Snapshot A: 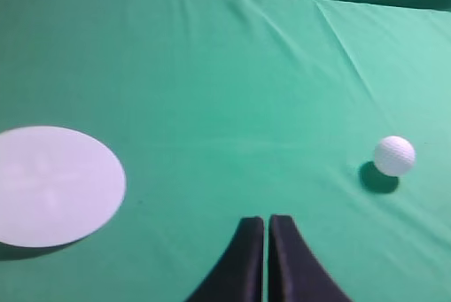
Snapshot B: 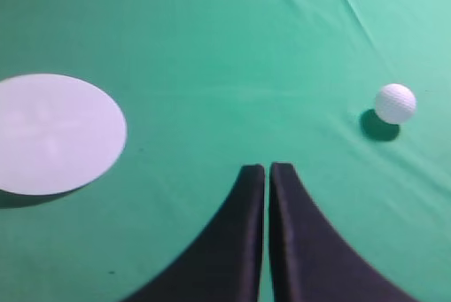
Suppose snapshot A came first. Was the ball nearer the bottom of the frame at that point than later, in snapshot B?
yes
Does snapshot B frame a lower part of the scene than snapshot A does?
yes
